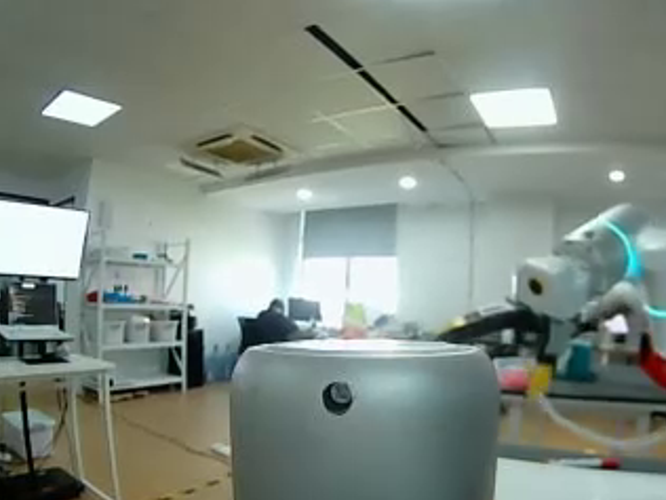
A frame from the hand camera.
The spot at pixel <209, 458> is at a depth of 265 cm.
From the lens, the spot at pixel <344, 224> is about 580 cm away.
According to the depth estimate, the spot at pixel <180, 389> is 482 cm from the camera.
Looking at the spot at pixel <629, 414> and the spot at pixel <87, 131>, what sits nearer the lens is the spot at pixel <629, 414>.
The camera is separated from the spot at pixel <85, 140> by 396 cm.
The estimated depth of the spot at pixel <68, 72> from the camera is 271 cm.
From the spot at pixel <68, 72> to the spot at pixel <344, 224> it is 388 cm.
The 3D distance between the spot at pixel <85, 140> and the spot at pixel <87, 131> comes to 23 cm.
